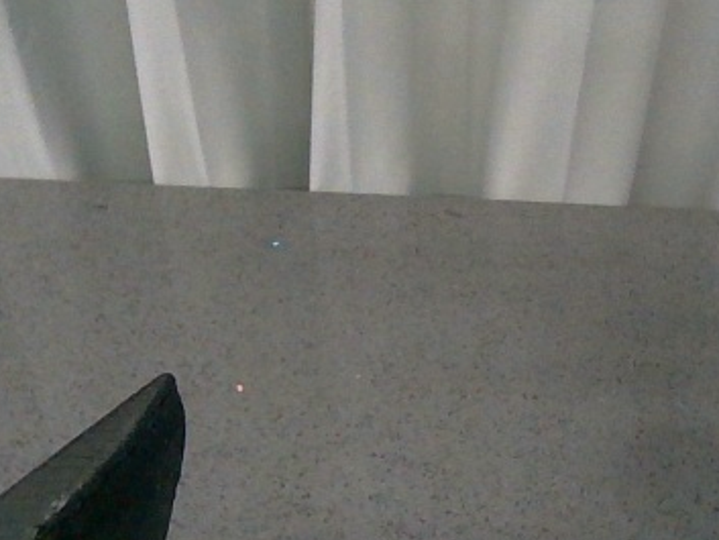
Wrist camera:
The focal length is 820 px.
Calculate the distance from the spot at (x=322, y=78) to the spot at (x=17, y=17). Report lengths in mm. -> 227 mm
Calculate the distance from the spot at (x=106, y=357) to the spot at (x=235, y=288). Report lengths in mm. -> 99 mm
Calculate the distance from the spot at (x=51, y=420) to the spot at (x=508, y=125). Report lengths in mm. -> 382 mm
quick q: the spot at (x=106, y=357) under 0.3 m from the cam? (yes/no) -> no
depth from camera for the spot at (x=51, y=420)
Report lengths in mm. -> 470 mm
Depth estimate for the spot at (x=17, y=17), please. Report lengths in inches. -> 24 in
